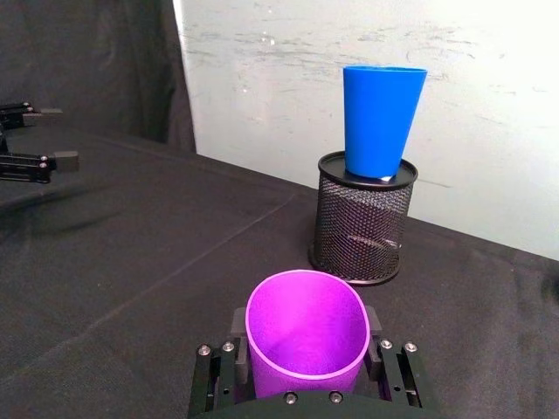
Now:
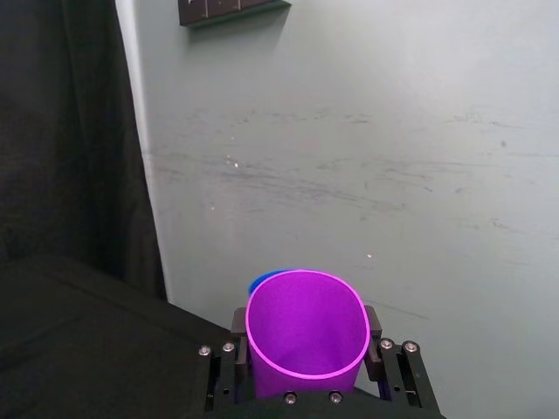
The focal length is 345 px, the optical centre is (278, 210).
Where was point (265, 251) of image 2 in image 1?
[297, 132]
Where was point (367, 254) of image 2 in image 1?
hidden
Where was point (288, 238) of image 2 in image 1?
[322, 117]
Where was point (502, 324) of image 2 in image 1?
[522, 187]
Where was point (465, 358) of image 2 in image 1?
[482, 221]
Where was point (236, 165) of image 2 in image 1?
[272, 42]
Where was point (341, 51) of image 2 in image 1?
out of view
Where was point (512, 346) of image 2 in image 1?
[527, 208]
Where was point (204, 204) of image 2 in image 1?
[237, 87]
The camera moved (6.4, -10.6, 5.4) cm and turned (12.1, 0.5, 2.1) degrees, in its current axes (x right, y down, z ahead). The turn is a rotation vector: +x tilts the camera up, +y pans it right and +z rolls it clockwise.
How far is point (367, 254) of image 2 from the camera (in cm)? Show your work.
Match in image 1: hidden, so can't triangulate
Depth by eye: about 63.1 cm
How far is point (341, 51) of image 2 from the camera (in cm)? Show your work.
Match in image 1: out of view, so can't triangulate
Depth by eye: about 57.4 cm
